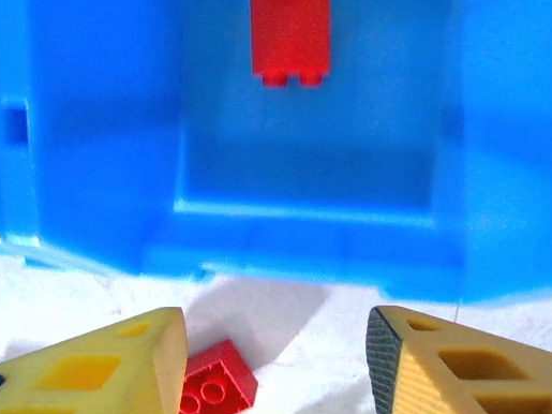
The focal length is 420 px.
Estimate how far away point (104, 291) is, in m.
0.241
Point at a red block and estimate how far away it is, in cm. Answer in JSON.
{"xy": [291, 3], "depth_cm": 17.0}
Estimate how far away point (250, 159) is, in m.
0.212
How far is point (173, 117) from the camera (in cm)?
20.2
